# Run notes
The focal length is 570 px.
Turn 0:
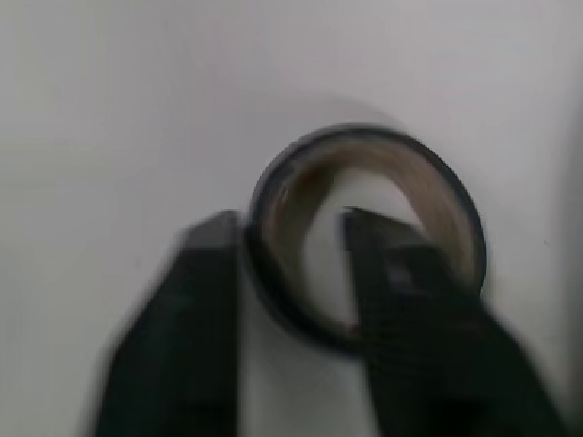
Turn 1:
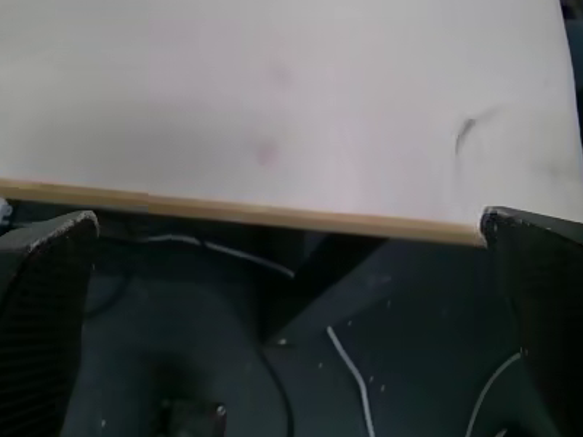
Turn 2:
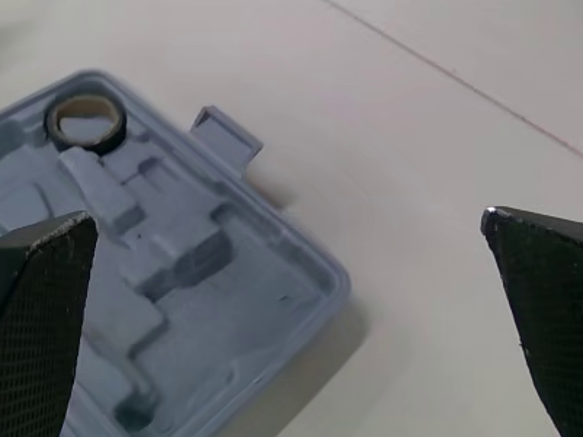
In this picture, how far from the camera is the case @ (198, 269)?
26 centimeters.

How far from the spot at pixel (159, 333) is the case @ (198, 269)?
4 centimeters.

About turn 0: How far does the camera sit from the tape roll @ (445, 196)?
11 centimeters.

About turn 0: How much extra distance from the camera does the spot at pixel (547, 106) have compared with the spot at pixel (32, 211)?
2 centimeters.

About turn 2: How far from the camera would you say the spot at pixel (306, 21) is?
40 centimeters.

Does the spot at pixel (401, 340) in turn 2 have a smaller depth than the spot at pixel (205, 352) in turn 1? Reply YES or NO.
YES.

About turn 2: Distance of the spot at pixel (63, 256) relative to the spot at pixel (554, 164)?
32 centimeters.

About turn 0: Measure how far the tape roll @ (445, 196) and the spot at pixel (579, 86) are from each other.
4 centimeters.

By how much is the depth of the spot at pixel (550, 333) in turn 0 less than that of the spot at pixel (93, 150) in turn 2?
19 centimeters.

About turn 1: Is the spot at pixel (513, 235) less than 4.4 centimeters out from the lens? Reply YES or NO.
NO.

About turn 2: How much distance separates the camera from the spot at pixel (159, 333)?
24 centimeters.

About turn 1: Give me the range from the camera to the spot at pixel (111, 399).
81 centimeters.

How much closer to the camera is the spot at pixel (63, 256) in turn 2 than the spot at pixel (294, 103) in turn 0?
3 centimeters.

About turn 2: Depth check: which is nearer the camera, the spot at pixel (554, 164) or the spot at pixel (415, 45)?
The spot at pixel (554, 164).

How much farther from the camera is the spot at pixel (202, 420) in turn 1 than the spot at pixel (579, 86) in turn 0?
60 centimeters.

